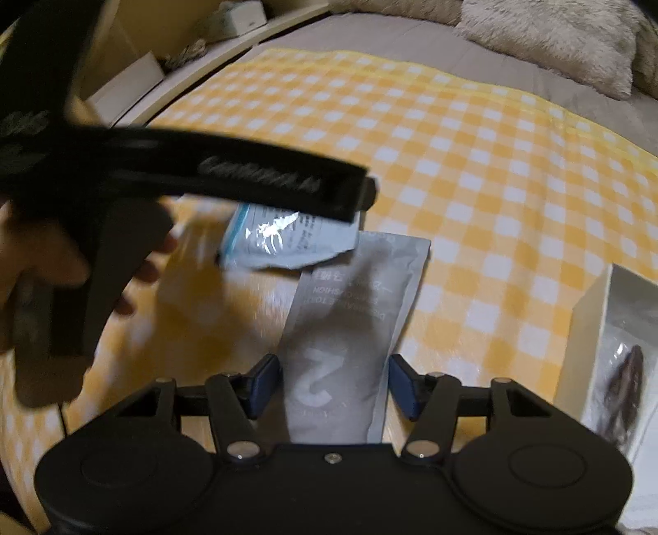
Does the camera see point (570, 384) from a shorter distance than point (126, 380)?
yes
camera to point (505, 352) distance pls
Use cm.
15.6
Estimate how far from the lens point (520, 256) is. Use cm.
18.4
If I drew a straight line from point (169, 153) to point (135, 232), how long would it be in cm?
4.0
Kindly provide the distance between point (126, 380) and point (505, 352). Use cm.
24.8
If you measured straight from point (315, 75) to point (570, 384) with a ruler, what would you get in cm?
43.4
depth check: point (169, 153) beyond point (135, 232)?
no
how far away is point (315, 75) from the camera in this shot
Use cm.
34.7
